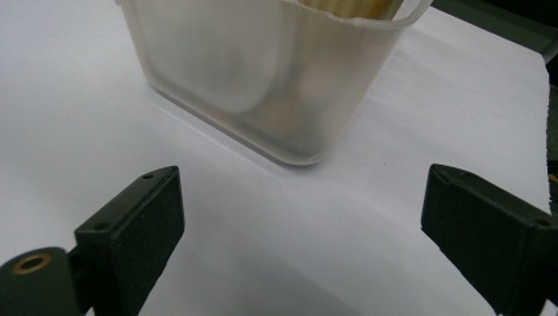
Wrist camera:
Does the camera see the tub @ (263, 73) from a shorter distance than the point at (370, 115)? Reply YES or NO.
=> YES
Is the point at (313, 219) out past 10 inches from the camera? Reply YES or NO.
=> NO
Distance from camera to the point at (212, 120) minus distance to the point at (319, 303): what is it?
=> 2 inches
